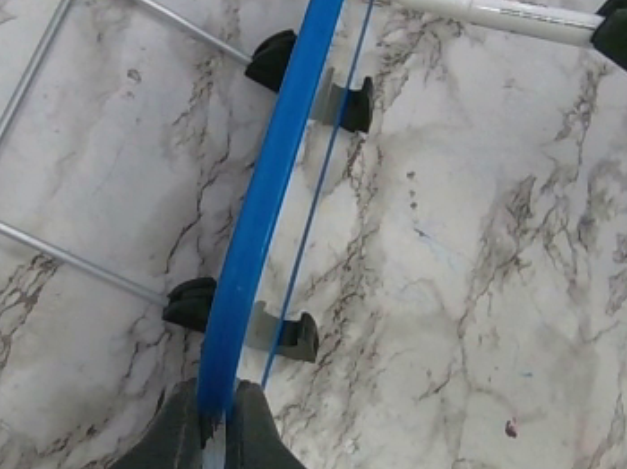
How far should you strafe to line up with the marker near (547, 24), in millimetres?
right by 102
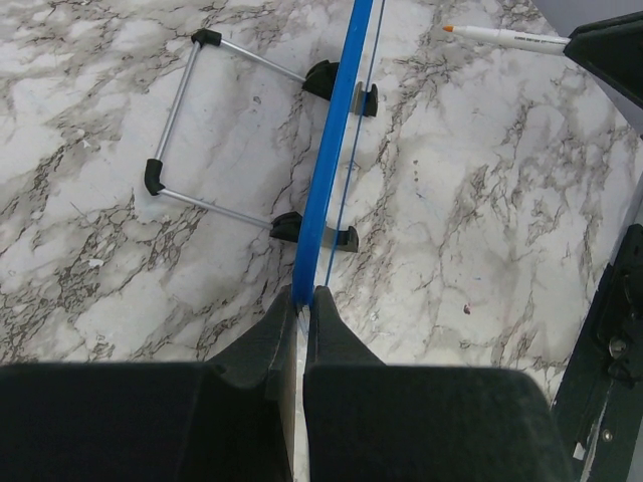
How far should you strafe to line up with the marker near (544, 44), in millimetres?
right by 144
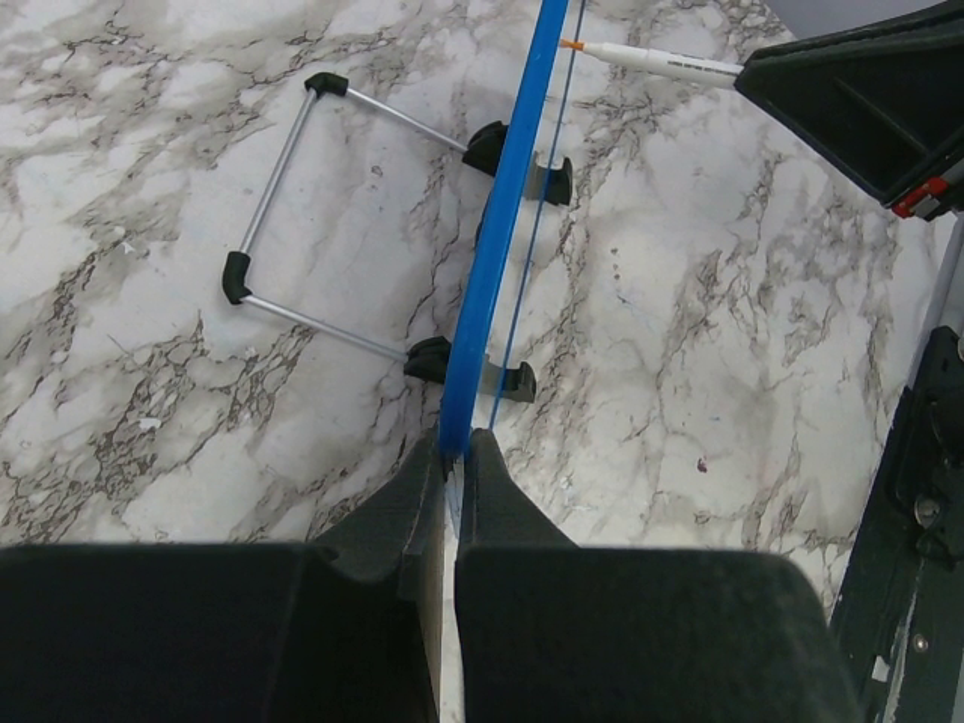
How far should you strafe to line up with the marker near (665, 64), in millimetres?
right by 86
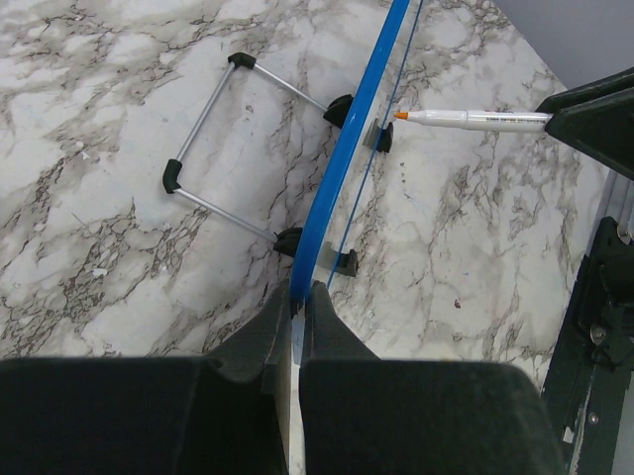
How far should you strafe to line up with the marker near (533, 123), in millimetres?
right by 113
